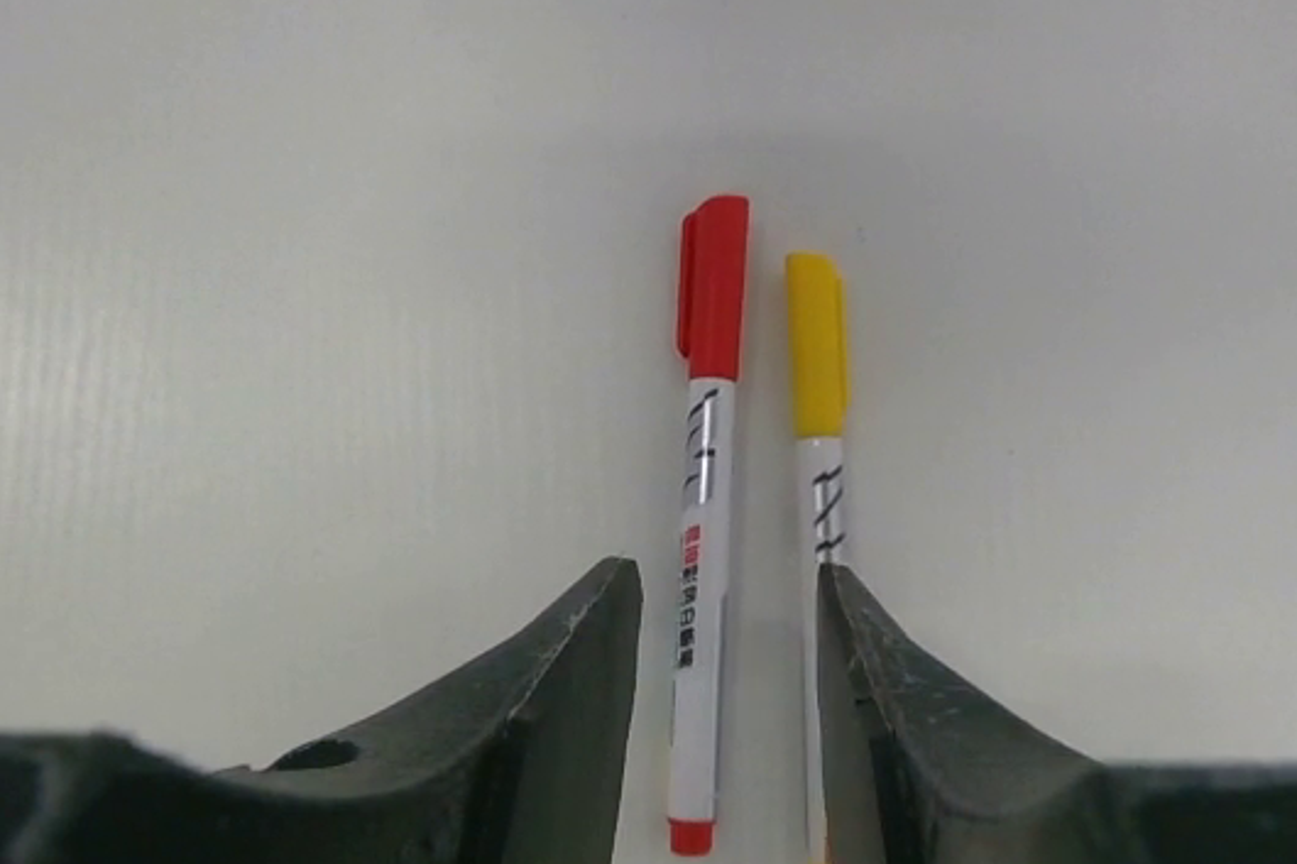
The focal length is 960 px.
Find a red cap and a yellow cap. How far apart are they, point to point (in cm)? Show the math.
Red cap: pixel (715, 290), depth ≈ 20.8 cm
Yellow cap: pixel (818, 405), depth ≈ 21.2 cm
Offset in the image plane ≈ 3.3 cm
Depth offset = 21.2 − 20.8 = 0.4 cm
Total distance = √(offset in the image plane² + depth offset²) = √(3.3² + 0.4²) = 3.3 cm
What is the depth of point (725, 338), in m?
0.21
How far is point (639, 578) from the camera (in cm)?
19.1
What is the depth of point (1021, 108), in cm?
24.2
